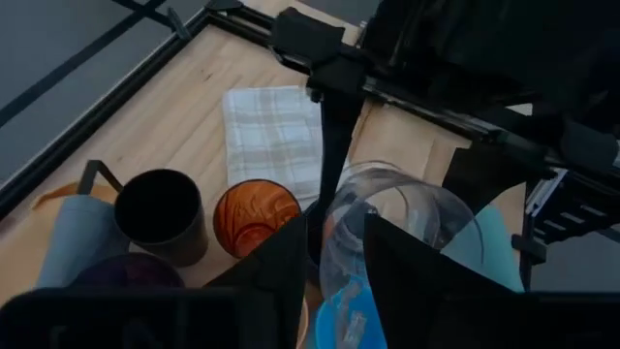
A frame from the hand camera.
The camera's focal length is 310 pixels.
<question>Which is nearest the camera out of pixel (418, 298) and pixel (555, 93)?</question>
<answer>Of pixel (418, 298) and pixel (555, 93), the lower depth value goes to pixel (418, 298).</answer>
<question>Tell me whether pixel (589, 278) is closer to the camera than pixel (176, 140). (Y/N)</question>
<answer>N</answer>
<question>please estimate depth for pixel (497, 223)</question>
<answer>Measured from the camera, pixel (497, 223) is 13.0 inches away.</answer>
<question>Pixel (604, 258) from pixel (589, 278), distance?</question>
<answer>Straight-line distance, pixel (604, 258) to pixel (589, 278): 6.1 inches.</answer>
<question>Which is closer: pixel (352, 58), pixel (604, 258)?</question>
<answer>Of pixel (352, 58) and pixel (604, 258), the one in front from the camera's view is pixel (352, 58).</answer>
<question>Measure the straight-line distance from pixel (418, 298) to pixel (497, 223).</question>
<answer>Between pixel (418, 298) and pixel (497, 223), the distance is 12.5 inches.</answer>
